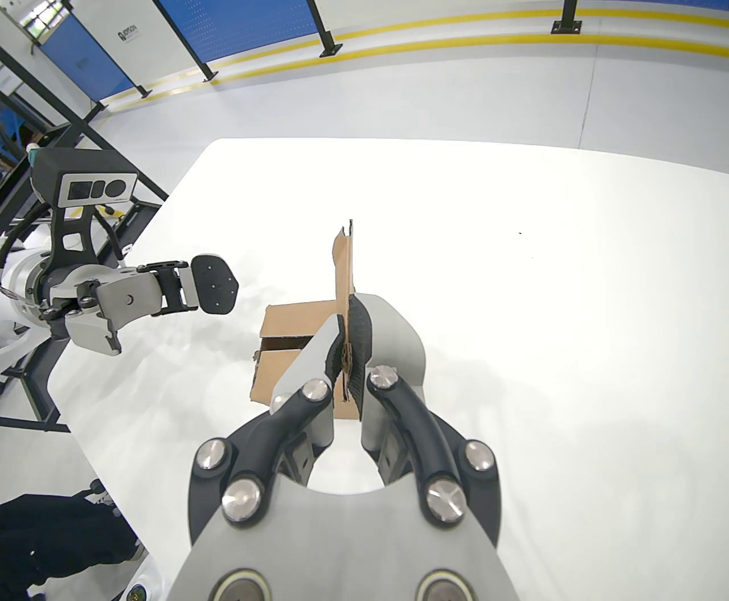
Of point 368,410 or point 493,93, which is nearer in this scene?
point 368,410

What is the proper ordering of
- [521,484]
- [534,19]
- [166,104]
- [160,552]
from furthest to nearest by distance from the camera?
1. [166,104]
2. [534,19]
3. [160,552]
4. [521,484]

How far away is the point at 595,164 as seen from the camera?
289 mm

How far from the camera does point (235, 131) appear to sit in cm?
142.4

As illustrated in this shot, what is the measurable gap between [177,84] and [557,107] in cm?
238.8

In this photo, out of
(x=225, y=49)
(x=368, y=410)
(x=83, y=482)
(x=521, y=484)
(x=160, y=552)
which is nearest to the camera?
(x=368, y=410)

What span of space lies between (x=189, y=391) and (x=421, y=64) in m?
1.57

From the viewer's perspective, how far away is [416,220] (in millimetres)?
333

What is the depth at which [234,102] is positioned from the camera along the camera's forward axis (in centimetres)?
155.3

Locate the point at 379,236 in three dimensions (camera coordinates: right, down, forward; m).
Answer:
(0.021, -0.069, 0.340)

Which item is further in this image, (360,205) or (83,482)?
(83,482)

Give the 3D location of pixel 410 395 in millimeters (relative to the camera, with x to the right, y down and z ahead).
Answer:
(14, 29, 78)

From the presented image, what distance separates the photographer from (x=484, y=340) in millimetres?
254

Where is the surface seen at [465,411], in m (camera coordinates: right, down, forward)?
(0.088, 0.101, 0.236)

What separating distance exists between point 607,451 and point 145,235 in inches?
26.97

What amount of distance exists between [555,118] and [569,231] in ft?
3.22

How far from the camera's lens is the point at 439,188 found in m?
0.34

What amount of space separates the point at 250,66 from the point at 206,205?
1743mm

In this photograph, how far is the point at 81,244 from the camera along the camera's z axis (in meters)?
0.26

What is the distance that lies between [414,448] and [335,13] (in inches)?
76.08

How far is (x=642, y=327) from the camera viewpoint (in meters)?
0.22

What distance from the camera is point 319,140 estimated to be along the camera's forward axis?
0.44 meters
